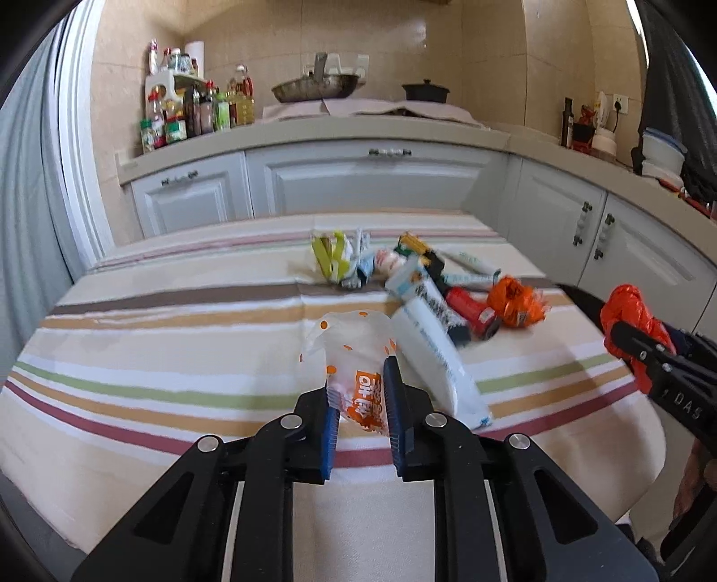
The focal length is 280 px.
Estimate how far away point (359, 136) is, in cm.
63.1
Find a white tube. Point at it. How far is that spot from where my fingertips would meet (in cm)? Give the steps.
Where the fingertips would meet: at (361, 372), depth ≈ 13.1 cm
White tube: at (421, 338), depth ≈ 17.8 cm
Forward = object depth − fingertip depth = 17.8 − 13.1 = 4.7 cm
Right of the fingertips ≈ 4.0 cm
Down from the fingertips ≈ -0.9 cm
Distance = √(forward² + right² + down²) = √(4.7² + 4.0² + (-0.9)²) = 6.2 cm
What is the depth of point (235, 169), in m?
0.62
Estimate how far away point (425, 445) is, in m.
0.07
